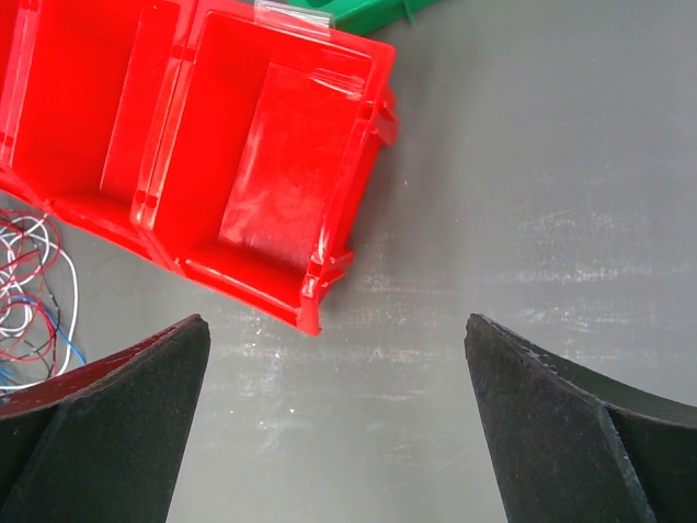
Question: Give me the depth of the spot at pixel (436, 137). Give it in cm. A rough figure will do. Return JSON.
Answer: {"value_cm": 29}

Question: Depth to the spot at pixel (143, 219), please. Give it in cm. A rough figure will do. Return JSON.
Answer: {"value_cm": 26}

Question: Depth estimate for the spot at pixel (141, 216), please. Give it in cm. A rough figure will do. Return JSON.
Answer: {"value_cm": 26}

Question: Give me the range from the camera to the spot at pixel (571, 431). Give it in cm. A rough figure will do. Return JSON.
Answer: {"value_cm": 8}

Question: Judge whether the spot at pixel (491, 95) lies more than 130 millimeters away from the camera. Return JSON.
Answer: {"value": true}

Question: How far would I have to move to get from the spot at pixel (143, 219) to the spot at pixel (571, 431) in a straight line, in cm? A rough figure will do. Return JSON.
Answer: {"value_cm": 26}

